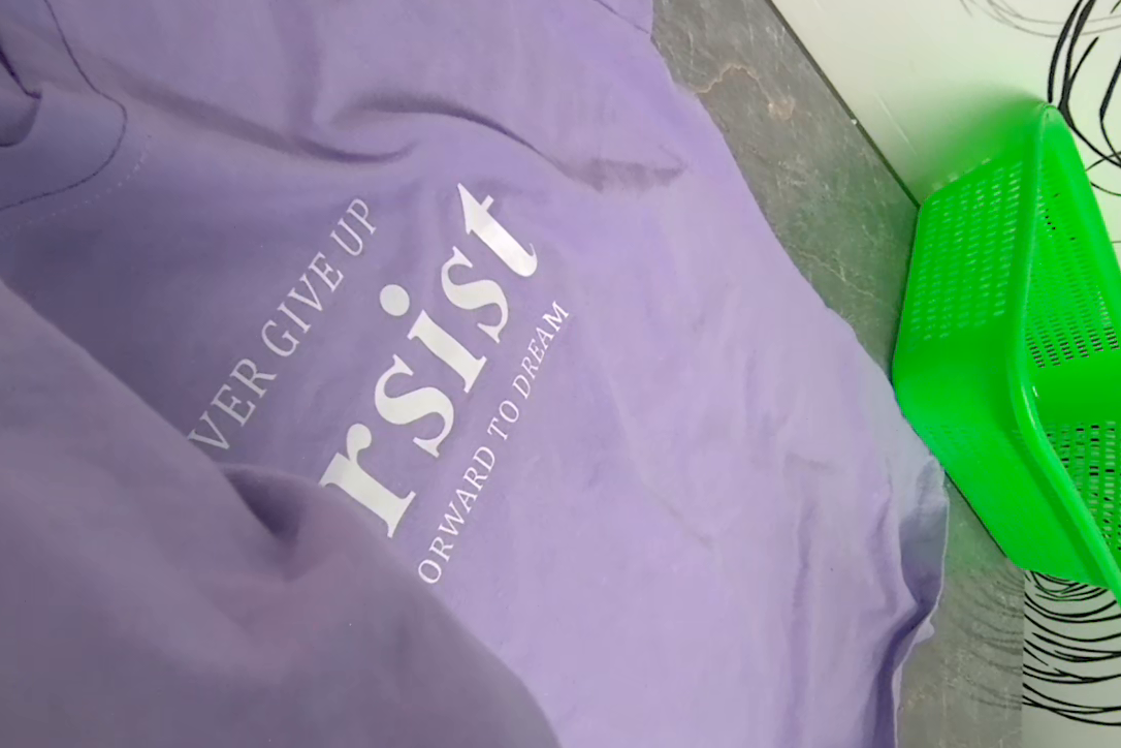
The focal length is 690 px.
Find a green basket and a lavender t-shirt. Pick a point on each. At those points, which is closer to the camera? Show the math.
Green basket: at (1021, 365), depth ≈ 42.1 cm
Lavender t-shirt: at (236, 76), depth ≈ 21.4 cm
Compare the depths: 21.4 < 42.1
Closer: lavender t-shirt
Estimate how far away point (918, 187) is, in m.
0.605
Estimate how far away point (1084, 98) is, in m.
0.509
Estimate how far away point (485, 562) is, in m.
0.264
